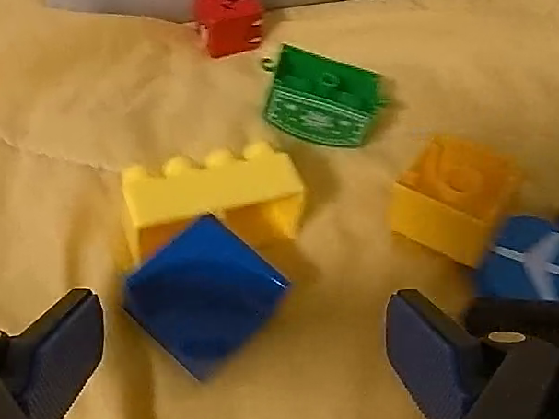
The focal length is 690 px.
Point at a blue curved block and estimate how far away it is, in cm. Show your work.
Position in the image: (205, 293)
Endpoints: (155, 340), (249, 246)
Size in the image = √((249 - 155)² + (340 - 246)²) = 133 px
True size ≈ 3.5 cm
Depth = focal length · true size / size in the image = 690 · 3.5 / 133 = 18.2 cm
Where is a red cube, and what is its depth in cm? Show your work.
Position in the image: (226, 10)
Endpoints: (196, 25), (261, 10)
Size in the image = √((261 - 196)² + (25 - 10)²) = 67 px
True size ≈ 2.4 cm
Depth = focal length · true size / size in the image = 690 · 2.4 / 67 = 24.7 cm
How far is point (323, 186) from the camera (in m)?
0.221
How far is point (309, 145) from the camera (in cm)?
23.2
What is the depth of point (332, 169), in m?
0.225
